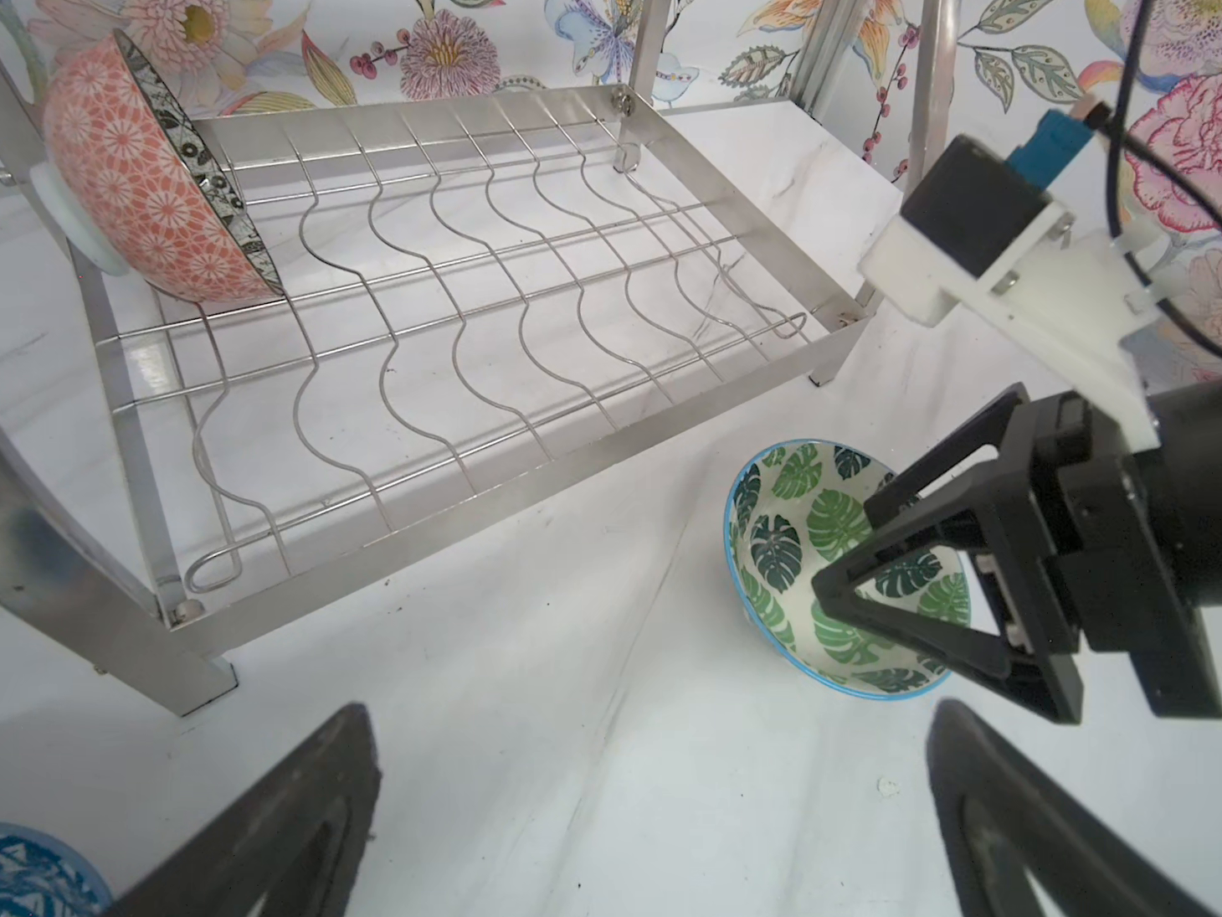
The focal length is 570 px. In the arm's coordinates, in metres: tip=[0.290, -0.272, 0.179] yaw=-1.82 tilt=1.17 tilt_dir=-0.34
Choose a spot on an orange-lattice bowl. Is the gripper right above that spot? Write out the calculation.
Orange-lattice bowl: at (137, 187)
Going straight down, the gripper lands at: (554, 845)
Gap right in the picture ≈ -0.196 m
Gap up in the picture ≈ 0.189 m
Picture right, in the arm's axes = (cos(yaw), sin(yaw)) = (cos(-1.82), sin(-1.82)) = (-0.247, -0.969)
Picture up, in the arm's axes = (-sin(yaw), cos(yaw)) = (0.969, -0.247)
Move = gap right · picture right + gap up · picture up = -0.196 · (-0.247, -0.969) + 0.189 · (0.969, -0.247) = (0.232, 0.143) m
Goal = tip + move = (0.290, -0.272) + (0.232, 0.143) = (0.522, -0.129) m
Distance to move = √(0.232² + 0.143²) = 0.273 m
Lined up (within 0.02 m)? 0.273 ≥ 0.02, so no
